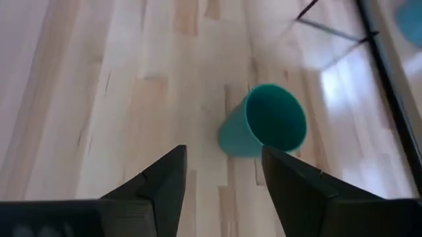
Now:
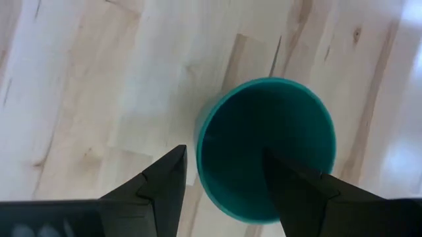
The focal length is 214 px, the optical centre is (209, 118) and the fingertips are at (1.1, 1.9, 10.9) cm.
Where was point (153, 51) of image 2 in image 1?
[179, 102]
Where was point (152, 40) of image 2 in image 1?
[177, 96]
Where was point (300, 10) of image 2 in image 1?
[252, 66]
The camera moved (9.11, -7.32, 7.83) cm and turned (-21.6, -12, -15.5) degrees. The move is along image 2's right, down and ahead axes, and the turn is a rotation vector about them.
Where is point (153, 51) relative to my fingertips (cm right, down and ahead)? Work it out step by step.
Same point in image 1: (179, 102)
Lens distortion: small
With the camera's turn undone = (179, 102) rotated by (21.6, 12, 15.5) degrees = (241, 13)
Shift in x = 241 - 153 = 88 px
Pixels from centre = 241 - 209 = 32 px
Depth = (focal length * move right - pixels from centre * move ahead) / shift = (214 * 9.11 - 32 * 7.83) / 88 = (1949.54 - 250.56) / 88 = 1698.98 / 88 = 19.3 cm
Right of the camera = (x - centre x) * depth / focal length = (153 - 209) * 19.3 / 214 = -5.1 cm
Down from the camera = (y - centre y) * depth / focal length = (51 - 118) * 19.3 / 214 = -6.0 cm
Offset = (right, down, depth) - fingertips = (-5.1, -6.0, 19.3) - (1.1, 1.9, 10.9) = (-6.2, -7.9, 8.4) cm
Would closing now pinch that exact spot? no
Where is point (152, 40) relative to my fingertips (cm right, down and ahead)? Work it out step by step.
Same point in image 1: (177, 96)
Lens distortion: small
With the camera's turn undone = (177, 96) rotated by (21.6, 12, 15.5) degrees = (241, 5)
Shift in x = 241 - 152 = 89 px
Pixels from centre = 241 - 209 = 32 px
Depth = (focal length * move right - pixels from centre * move ahead) / shift = (214 * 9.11 - 32 * 7.83) / 89 = (1949.54 - 250.56) / 89 = 1698.98 / 89 = 19.1 cm
Right of the camera = (x - centre x) * depth / focal length = (152 - 209) * 19.1 / 214 = -5.1 cm
Down from the camera = (y - centre y) * depth / focal length = (40 - 118) * 19.1 / 214 = -7.0 cm
Offset = (right, down, depth) - fingertips = (-5.1, -7.0, 19.1) - (1.1, 1.9, 10.9) = (-6.2, -8.9, 8.2) cm
Would closing now pinch that exact spot? no
